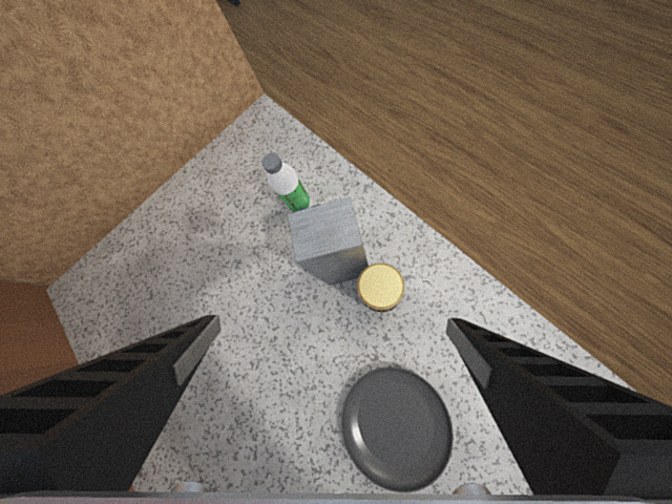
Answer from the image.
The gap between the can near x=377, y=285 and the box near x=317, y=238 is 0.008 m.
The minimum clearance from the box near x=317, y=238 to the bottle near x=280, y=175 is 0.098 m.
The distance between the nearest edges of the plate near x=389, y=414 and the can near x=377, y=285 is 0.086 m.
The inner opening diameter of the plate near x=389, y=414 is 0.164 m.
